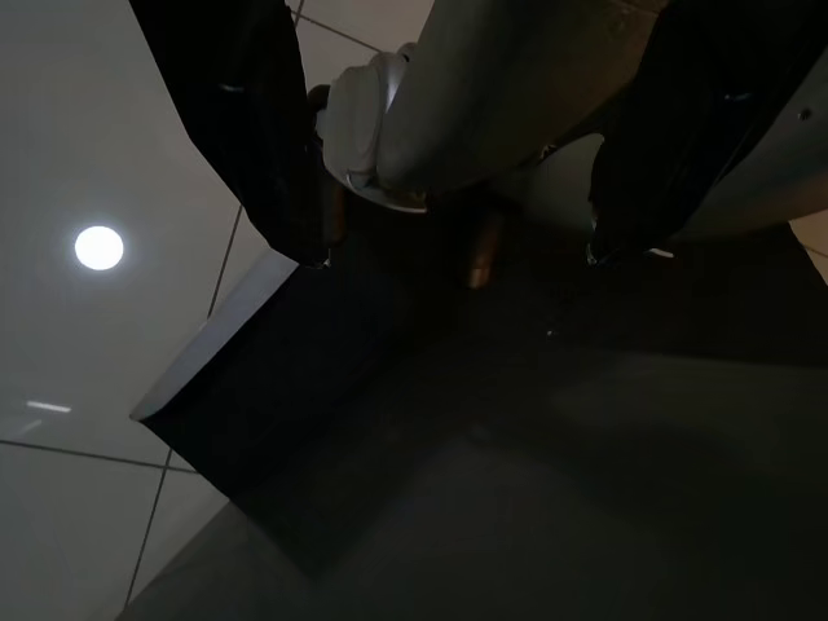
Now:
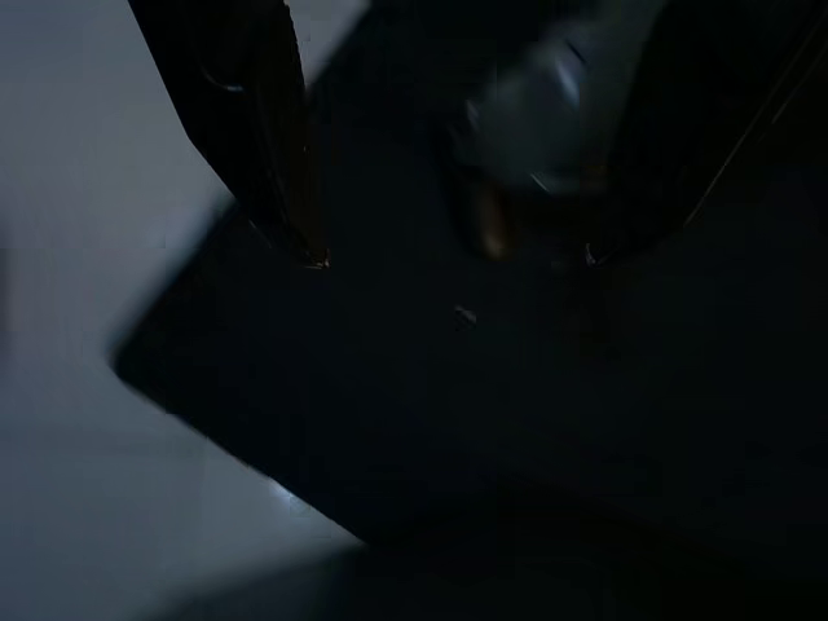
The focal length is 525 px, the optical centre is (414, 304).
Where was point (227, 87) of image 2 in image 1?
on the gripper
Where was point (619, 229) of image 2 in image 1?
on the gripper
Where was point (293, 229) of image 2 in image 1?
on the gripper
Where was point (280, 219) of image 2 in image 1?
on the gripper
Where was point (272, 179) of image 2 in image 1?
on the gripper
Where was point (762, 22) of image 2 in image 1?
on the gripper
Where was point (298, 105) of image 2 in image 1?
on the gripper
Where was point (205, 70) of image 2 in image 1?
on the gripper
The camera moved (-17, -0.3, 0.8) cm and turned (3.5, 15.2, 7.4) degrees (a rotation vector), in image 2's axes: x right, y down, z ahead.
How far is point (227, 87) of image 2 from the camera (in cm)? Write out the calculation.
Match in image 1: it moves with the camera, so can't triangulate
Depth ≈ 6.2 cm
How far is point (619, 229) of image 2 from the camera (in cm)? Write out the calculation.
Match in image 1: it moves with the camera, so can't triangulate
Depth ≈ 8.9 cm
